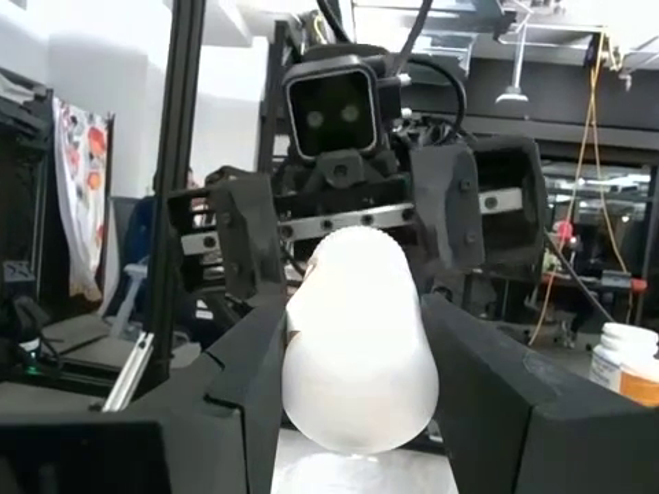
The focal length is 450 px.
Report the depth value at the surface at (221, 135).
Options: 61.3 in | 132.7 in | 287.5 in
132.7 in
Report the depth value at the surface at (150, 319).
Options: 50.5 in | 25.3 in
25.3 in
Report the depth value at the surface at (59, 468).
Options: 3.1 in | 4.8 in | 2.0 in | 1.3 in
1.3 in
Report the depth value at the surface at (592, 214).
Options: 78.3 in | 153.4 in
153.4 in
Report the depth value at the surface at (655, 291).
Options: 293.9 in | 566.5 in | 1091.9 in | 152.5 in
152.5 in
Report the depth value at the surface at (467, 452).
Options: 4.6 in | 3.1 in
3.1 in
